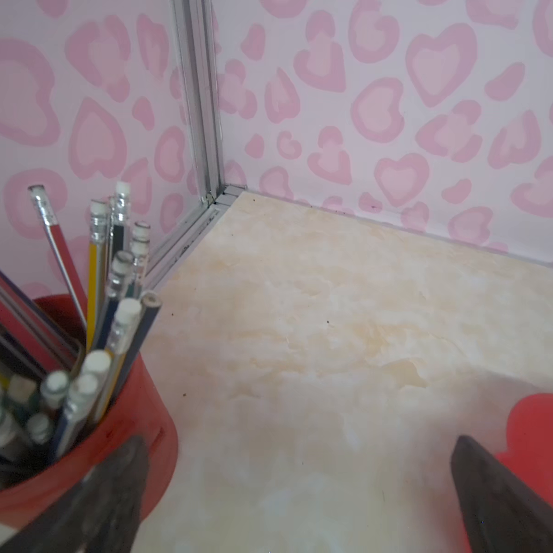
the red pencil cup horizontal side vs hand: Left
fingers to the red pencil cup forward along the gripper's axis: 5.1 centimetres
